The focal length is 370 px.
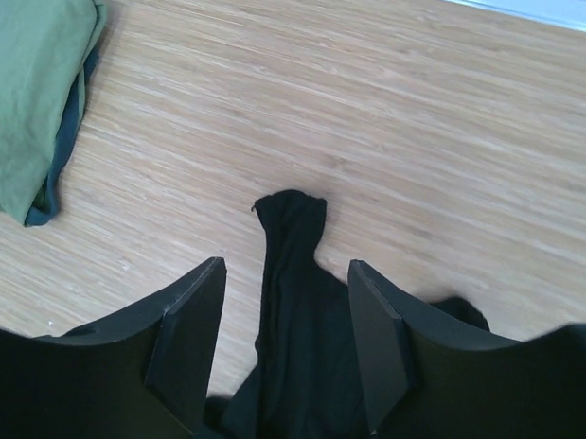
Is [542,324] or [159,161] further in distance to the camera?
[159,161]

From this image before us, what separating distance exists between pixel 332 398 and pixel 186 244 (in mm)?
181

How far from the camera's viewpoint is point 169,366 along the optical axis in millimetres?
82

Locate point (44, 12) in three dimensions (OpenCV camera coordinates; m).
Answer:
(-0.234, -0.194, 0.345)

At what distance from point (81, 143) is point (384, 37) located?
0.304 m

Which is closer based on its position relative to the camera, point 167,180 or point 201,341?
point 201,341

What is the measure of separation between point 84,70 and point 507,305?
0.432m

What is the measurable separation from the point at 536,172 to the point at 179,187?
0.979ft

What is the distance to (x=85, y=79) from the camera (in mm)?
366

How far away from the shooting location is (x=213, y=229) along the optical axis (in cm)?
33.1

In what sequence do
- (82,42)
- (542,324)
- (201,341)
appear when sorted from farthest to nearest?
(82,42) → (542,324) → (201,341)

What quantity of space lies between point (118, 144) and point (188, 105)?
0.262ft

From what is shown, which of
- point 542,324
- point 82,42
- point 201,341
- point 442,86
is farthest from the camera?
point 82,42

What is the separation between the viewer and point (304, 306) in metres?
0.305

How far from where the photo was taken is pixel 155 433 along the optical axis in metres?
0.080

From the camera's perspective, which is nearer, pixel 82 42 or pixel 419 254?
pixel 419 254

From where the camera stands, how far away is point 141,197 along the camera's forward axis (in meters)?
0.348

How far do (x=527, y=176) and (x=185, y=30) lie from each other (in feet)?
1.081

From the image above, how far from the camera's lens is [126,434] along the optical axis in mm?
68

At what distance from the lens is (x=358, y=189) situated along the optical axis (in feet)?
1.017

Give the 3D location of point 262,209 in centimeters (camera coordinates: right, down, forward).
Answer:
(-2.6, -0.8, 31.2)

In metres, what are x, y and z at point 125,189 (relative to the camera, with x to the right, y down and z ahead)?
(-0.160, -0.028, 0.352)

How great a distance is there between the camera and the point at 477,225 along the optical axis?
0.951ft
